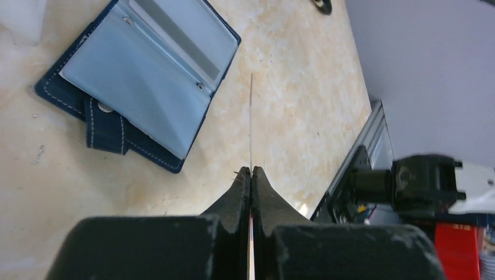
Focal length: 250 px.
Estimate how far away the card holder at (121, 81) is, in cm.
17.2
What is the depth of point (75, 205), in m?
0.150
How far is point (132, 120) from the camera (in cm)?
16.4
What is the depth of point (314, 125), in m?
0.386
